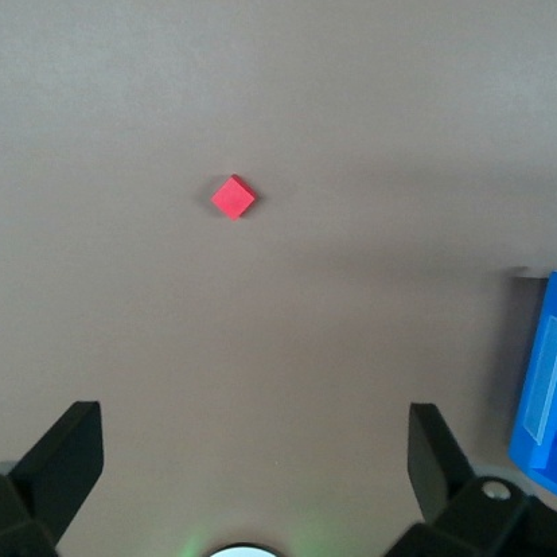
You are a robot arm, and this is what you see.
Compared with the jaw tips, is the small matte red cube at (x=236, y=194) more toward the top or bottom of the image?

top

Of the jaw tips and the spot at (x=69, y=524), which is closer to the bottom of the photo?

the spot at (x=69, y=524)

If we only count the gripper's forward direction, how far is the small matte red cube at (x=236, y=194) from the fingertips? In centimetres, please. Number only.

42

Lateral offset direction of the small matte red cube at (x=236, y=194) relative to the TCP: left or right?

left

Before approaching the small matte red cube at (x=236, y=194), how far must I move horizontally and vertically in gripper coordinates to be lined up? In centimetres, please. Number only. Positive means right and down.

(-5, -8)

